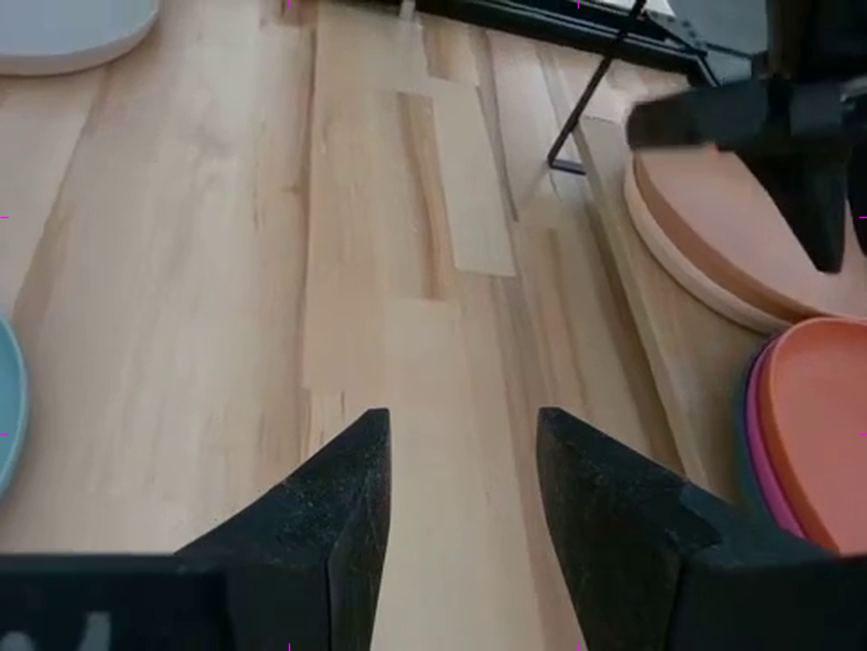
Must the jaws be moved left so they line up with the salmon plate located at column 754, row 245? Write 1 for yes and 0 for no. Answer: 0
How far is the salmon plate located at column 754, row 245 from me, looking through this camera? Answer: 14 inches
